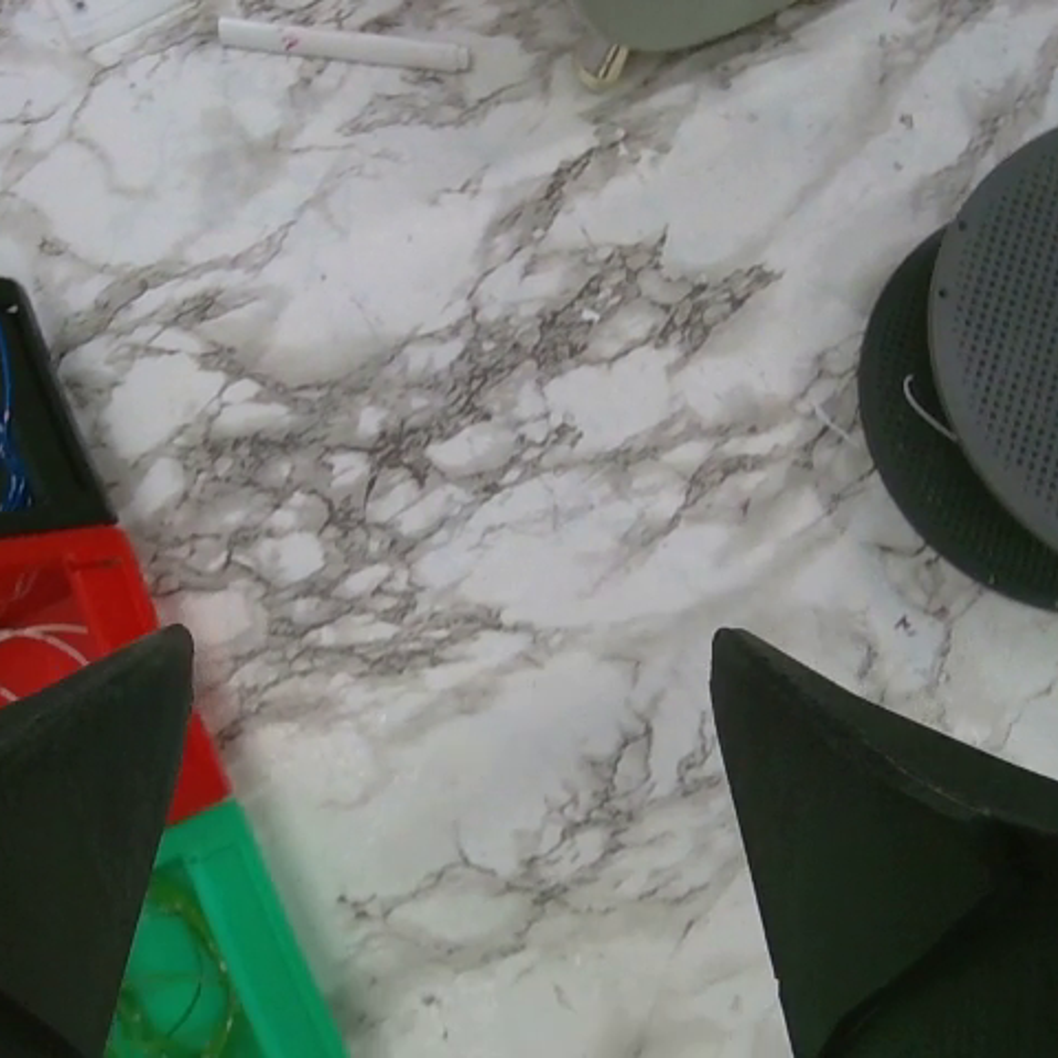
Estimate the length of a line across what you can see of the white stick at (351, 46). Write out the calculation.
Actual size ≈ 12.3 cm
Endpoints: (220, 32), (469, 60)
Apparent size = √((469 − 220)² + (60 − 32)²) = 251 px
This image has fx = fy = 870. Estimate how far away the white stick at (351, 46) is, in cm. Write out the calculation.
Depth = focal length × actual size ÷ apparent size = 870 × 12.3 ÷ 251 = 42.6 cm
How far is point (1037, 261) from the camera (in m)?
0.331
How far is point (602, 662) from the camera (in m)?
0.374
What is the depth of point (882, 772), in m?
0.085
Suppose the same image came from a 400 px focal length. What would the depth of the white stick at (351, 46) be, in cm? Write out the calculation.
Depth = focal length × actual size ÷ apparent size = 400 × 12.3 ÷ 251 = 19.6 cm
